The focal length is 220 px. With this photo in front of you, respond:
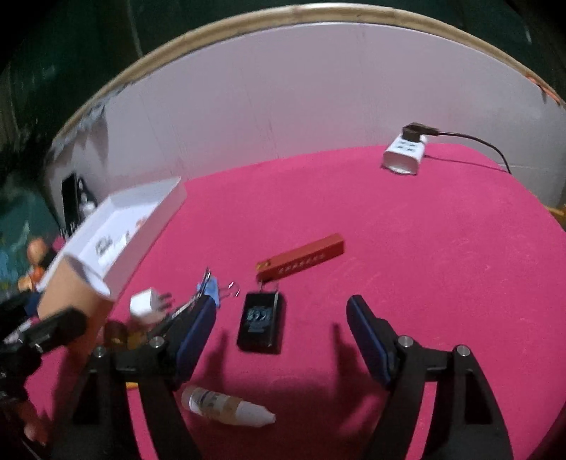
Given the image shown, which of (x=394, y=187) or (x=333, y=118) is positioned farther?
(x=333, y=118)

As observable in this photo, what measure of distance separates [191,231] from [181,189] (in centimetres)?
10.3

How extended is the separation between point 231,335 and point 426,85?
50.1 centimetres

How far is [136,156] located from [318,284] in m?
0.46

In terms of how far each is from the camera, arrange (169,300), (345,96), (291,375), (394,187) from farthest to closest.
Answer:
(345,96) > (394,187) > (169,300) > (291,375)

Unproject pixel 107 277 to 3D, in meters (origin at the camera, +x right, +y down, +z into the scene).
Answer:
(-0.201, 0.044, 0.191)

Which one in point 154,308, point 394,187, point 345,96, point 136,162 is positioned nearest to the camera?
point 154,308

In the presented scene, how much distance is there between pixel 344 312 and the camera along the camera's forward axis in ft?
0.51

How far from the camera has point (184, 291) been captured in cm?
20.2

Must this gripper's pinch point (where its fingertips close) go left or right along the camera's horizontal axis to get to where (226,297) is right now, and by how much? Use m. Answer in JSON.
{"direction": "left", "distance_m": 0.050}

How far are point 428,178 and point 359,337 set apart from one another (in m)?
0.28

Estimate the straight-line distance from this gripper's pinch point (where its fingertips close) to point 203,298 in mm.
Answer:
48

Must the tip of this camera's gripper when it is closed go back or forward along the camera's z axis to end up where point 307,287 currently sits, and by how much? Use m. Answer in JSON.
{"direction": "forward", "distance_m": 0.049}

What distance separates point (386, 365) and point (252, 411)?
0.284 feet

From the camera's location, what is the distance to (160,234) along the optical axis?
0.29m

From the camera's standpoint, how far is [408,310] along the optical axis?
0.14 m

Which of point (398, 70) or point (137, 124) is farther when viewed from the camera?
point (137, 124)

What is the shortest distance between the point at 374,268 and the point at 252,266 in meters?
0.11

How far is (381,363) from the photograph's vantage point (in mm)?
65

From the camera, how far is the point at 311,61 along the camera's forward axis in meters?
0.27

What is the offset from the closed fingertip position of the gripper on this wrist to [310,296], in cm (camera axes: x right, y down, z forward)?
(2.3, 1.0, 4.2)

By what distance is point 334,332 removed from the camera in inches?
5.66

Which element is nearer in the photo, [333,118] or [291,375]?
[291,375]

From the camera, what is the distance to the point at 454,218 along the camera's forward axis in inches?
7.48

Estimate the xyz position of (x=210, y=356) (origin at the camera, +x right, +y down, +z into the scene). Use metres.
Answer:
(-0.055, 0.092, 0.147)

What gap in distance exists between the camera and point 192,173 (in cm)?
41.6

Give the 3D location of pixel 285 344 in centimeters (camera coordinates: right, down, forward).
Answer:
(0.3, 7.6, 14.5)
